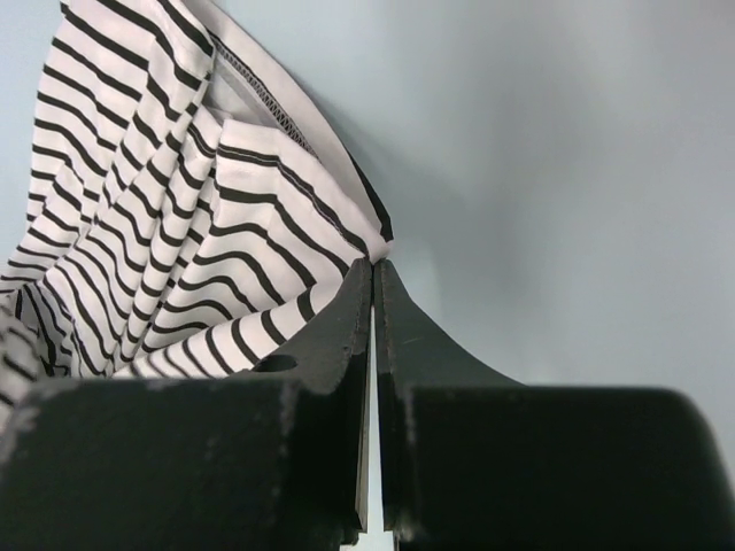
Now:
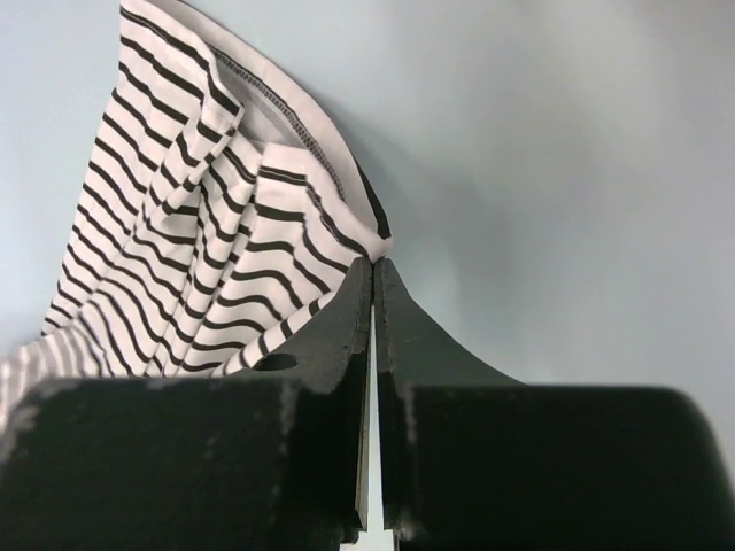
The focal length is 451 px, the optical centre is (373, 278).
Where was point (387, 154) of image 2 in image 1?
[390, 146]
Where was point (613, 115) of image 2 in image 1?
[677, 123]
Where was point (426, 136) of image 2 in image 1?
[439, 128]
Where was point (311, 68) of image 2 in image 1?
[301, 30]
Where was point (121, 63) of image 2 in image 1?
[67, 6]
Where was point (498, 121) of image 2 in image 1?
[530, 117]
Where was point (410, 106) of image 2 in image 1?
[421, 88]
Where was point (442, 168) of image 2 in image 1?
[457, 169]
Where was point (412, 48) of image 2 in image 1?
[427, 15]
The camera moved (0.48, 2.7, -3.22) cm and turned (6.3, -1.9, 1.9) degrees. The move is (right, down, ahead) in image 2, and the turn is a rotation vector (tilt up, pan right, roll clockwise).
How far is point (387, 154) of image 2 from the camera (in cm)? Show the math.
Match in image 1: (390, 146)
Lens distortion: small
With the camera's turn undone = (390, 146) rotated by (-6.3, 1.9, -1.9) degrees = (401, 197)
Shift in y = 197 - 154 = 43 px
Pixels from centre = 197 - 278 = -81 px
Depth = (focal length * move down - pixels from centre * move ahead) / shift = (451 * 2.7 - (-81) * (-3.22)) / 43 = (1217.7 - 260.82) / 43 = 956.88 / 43 = 22.3 cm
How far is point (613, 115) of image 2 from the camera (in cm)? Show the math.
Match in image 1: (677, 123)
Lens distortion: small
With the camera's turn undone = (677, 123) rotated by (-6.3, 1.9, -1.9) degrees = (684, 164)
Shift in x = 684 - 613 = 71 px
Pixels from centre = 684 - 373 = 311 px
Depth = (focal length * move right - pixels from centre * move ahead) / shift = (451 * 0.48 - 311 * (-3.22)) / 71 = (216.48 - (-1001.42)) / 71 = 1217.9 / 71 = 17.2 cm
